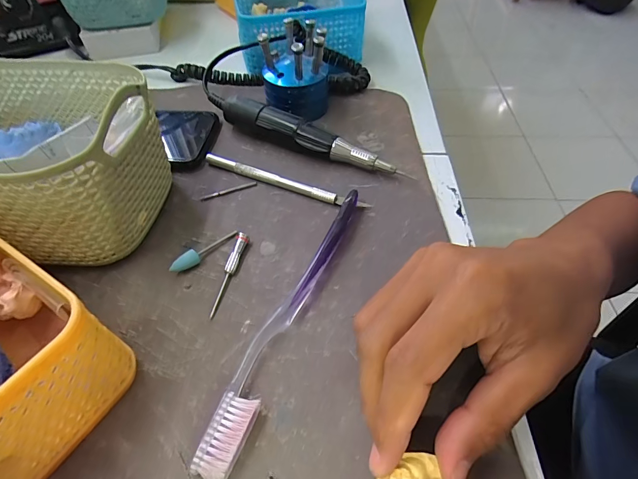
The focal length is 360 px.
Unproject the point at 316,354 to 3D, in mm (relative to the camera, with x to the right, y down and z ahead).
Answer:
(-1, 62, 197)

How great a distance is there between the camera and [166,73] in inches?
15.28

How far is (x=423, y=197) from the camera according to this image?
27.3 cm

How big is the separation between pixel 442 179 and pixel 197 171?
0.648ft

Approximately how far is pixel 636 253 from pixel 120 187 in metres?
0.386

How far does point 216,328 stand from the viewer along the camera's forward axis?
20.7cm

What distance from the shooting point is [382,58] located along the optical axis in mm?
424

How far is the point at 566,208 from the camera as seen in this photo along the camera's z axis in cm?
144.2

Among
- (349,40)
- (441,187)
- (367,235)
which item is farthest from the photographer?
(349,40)

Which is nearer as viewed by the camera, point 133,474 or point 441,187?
point 133,474

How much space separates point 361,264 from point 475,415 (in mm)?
110

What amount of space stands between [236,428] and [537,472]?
0.136 m

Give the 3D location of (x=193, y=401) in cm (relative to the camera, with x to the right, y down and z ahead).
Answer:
(-6.3, 8.2, 18.3)

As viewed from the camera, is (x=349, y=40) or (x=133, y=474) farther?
(x=349, y=40)

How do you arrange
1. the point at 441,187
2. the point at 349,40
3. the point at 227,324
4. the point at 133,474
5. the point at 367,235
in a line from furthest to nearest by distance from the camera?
1. the point at 349,40
2. the point at 441,187
3. the point at 367,235
4. the point at 227,324
5. the point at 133,474

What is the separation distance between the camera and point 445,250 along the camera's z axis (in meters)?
0.164

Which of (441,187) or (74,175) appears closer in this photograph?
(74,175)

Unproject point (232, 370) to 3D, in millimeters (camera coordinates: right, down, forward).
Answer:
(-46, 70, 193)

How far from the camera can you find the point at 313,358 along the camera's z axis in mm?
196

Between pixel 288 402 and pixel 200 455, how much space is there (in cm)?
4.5

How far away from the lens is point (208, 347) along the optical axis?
200 mm

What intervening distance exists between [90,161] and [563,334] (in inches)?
9.16

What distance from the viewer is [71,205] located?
186 mm
